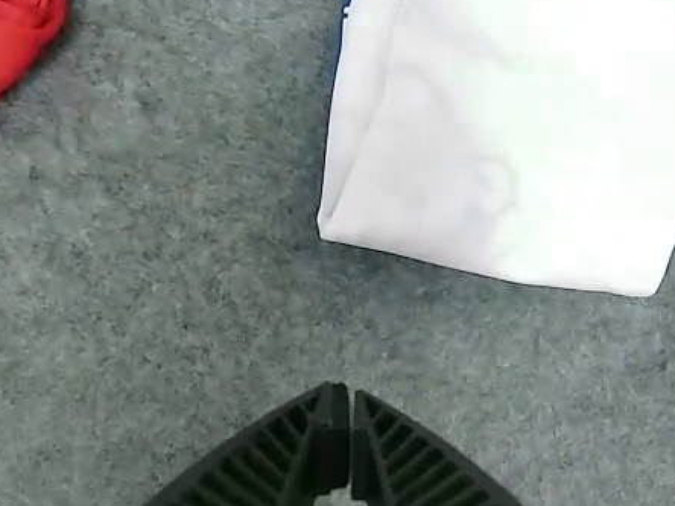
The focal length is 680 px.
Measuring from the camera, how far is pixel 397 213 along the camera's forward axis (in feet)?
0.830

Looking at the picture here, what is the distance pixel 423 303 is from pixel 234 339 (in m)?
0.082

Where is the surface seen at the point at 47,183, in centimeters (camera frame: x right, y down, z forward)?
(-11.5, -2.8, 28.9)

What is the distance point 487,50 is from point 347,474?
190mm

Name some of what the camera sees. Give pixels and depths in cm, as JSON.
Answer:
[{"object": "folded white shirt", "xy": [534, 98], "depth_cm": 26.5}]

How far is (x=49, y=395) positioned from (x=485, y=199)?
186mm

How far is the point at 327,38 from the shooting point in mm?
311

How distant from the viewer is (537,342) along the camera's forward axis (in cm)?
30.2

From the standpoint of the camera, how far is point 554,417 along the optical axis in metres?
0.297

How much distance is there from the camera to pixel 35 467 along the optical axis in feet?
0.892

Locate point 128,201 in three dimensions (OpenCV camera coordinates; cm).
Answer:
(-8.5, -2.1, 29.1)

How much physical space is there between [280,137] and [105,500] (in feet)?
0.537

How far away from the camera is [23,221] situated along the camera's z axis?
286 mm

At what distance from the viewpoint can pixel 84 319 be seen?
0.282 meters

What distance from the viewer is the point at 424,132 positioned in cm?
25.6
